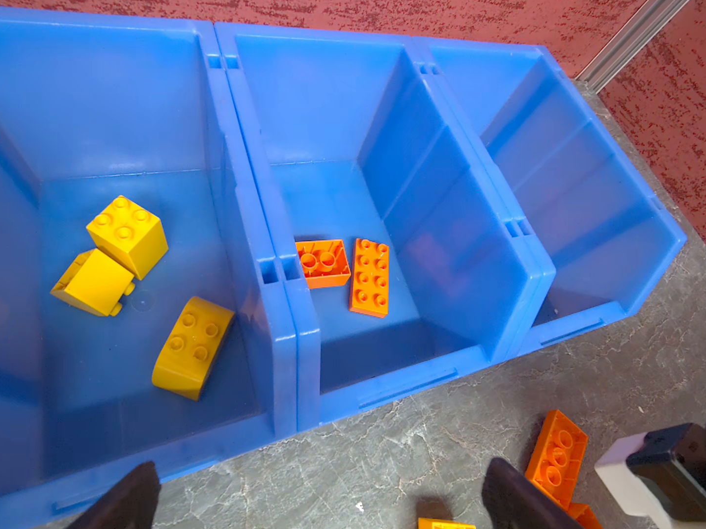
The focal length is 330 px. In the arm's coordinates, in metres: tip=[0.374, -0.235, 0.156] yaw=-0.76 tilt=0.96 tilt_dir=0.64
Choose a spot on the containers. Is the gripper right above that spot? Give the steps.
Containers: pixel (286, 330)
Where the gripper would land: (267, 476)
Offset right in the image ≈ -0.006 m (measured parallel to the ground, though from here the point appears right of the landing spot)
Offset up in the image ≈ 0.053 m
Image right, in the arm's axes = (cos(yaw), sin(yaw)) = (cos(-0.76), sin(-0.76)) = (0.725, -0.689)
Image up, in the arm's axes = (-sin(yaw), cos(yaw)) = (0.689, 0.725)
Move = offset right × image right + offset up × image up = -0.006 × (0.725, -0.689) + 0.053 × (0.689, 0.725) = (0.032, 0.043) m
New position = tip + move = (0.374, -0.235) + (0.032, 0.043) = (0.406, -0.192) m
Length of the move = √(0.032² + 0.043²) = 0.054 m
Lined up (within 0.02 m)? 0.054 ≥ 0.02, so no
